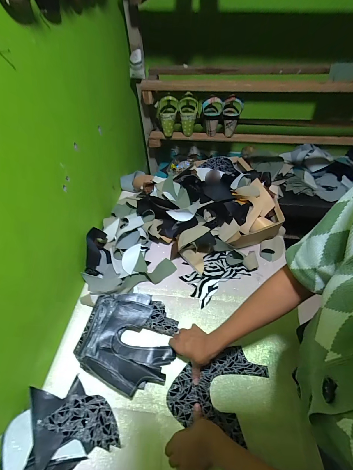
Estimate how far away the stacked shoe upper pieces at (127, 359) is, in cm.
54.1
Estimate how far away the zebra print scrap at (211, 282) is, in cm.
66.1
